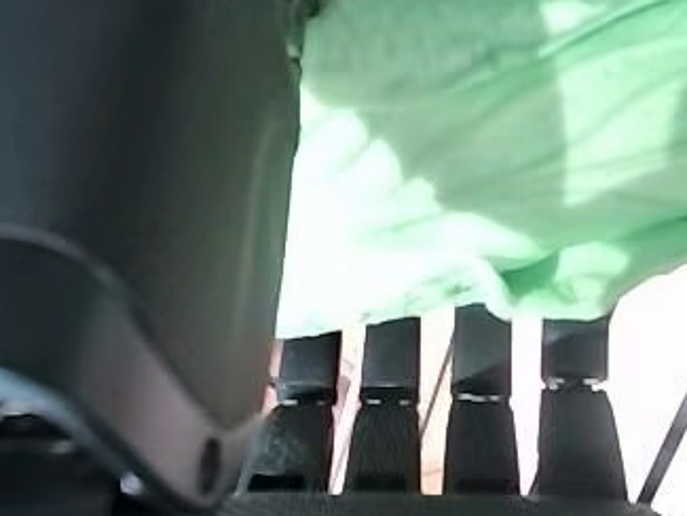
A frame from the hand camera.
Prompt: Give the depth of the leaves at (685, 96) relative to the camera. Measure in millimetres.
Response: 101

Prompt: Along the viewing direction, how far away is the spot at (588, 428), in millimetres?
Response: 111

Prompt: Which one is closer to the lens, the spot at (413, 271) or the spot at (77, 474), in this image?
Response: spot at (77, 474)

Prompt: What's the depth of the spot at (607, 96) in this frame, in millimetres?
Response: 103

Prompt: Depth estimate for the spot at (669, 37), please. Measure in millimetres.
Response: 101

